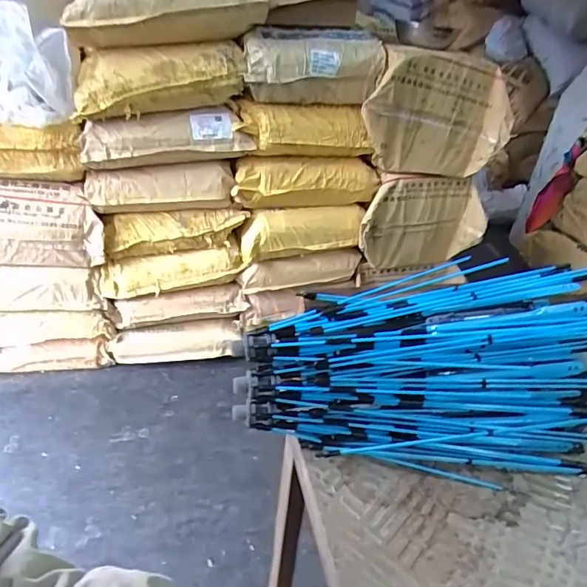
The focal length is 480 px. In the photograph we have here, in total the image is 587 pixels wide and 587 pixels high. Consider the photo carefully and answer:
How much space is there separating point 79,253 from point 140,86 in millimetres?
470

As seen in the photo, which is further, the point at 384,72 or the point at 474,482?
the point at 384,72

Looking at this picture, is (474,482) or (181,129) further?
(181,129)

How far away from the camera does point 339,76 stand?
4.115 feet

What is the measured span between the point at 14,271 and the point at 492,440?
128.0 cm

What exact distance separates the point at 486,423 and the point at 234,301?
112.9cm

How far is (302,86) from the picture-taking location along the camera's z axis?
4.095ft

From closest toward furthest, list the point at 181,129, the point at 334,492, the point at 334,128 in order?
the point at 334,492, the point at 181,129, the point at 334,128

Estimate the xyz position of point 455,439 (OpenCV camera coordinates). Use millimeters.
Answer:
(142, 127, 416)

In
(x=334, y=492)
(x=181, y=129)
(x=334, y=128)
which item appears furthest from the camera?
(x=334, y=128)

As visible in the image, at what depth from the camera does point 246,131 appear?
4.113ft

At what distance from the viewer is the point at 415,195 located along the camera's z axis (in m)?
1.425

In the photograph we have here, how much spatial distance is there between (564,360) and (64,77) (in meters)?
1.144

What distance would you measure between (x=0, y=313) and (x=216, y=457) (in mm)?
715

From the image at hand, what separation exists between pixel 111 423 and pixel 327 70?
1125 millimetres

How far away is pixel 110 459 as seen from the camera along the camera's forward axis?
1243 mm

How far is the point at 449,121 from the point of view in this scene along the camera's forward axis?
132.4 cm

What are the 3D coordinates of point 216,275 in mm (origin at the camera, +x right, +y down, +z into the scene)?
(-231, -55, 1440)

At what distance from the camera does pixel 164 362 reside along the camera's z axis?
150.5cm

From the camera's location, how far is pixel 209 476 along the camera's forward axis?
1.241 metres

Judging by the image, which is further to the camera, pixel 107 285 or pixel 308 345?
pixel 107 285

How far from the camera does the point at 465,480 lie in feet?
1.327

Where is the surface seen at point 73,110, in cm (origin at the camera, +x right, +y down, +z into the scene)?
(-50.1, -41.7, 108.6)
